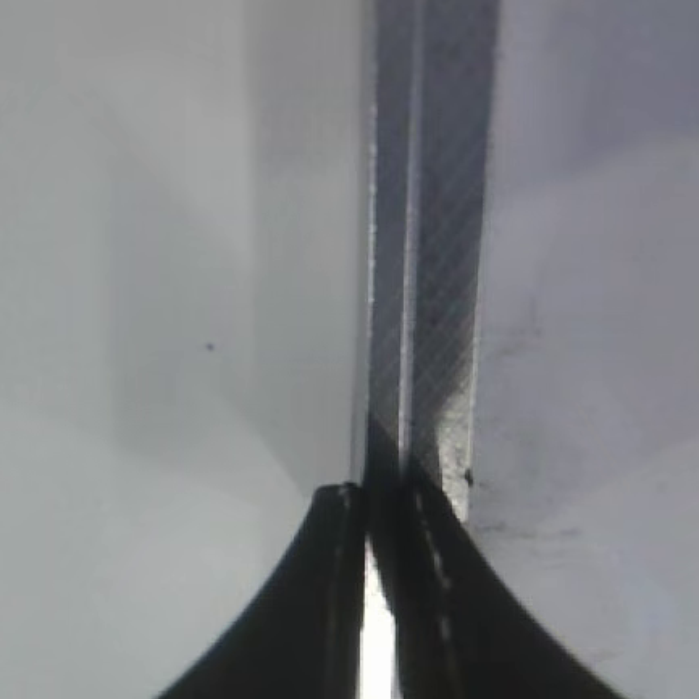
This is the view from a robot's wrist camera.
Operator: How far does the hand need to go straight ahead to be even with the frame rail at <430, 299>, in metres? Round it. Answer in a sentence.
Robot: Along the gripper's pointing direction, the frame rail at <430, 299> lies ahead of the fingertips by 0.01 m.
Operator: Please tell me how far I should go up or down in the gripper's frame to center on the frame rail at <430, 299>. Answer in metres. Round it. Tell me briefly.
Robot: It's 0.04 m up in the gripper's frame.
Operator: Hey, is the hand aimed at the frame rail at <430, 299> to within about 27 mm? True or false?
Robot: False.
